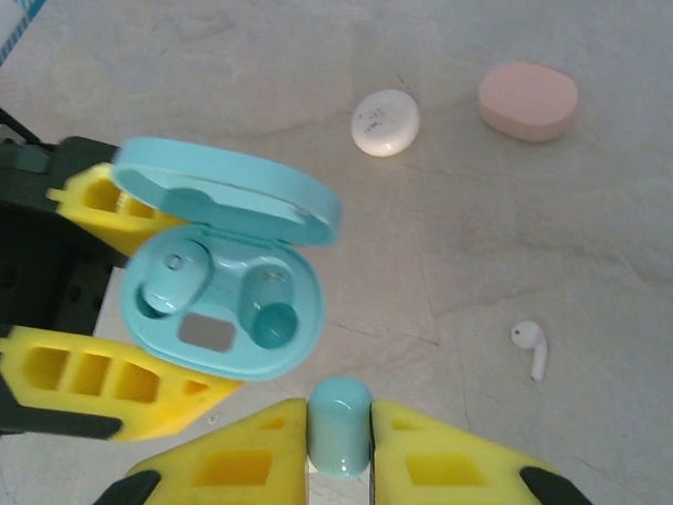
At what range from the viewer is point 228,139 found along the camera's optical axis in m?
0.374

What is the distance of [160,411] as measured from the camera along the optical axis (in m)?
0.116

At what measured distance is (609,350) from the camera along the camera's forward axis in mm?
233

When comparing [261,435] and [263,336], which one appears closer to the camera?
[261,435]

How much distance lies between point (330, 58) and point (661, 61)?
230 millimetres

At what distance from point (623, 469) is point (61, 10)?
2.331 ft

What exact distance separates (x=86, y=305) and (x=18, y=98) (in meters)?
0.482

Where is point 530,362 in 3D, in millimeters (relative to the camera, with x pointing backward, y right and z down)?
(-244, 108, 61)

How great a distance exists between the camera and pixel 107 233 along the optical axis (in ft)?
0.441

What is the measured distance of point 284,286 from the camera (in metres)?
0.126

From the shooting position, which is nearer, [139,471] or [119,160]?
[139,471]

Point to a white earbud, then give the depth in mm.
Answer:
(532, 345), 241 mm

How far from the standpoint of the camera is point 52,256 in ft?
0.494

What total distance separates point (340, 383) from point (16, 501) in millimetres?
379

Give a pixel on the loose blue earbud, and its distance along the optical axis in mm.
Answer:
(339, 436), 84 mm

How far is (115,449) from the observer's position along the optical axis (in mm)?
313

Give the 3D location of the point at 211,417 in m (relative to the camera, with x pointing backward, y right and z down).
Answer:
(-0.297, -0.086, 0.114)

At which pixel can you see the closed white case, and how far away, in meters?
[385,122], 0.303 meters

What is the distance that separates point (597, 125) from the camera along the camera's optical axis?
0.275 m

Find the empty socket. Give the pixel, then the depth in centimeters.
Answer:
[273, 308], 12.4 centimeters
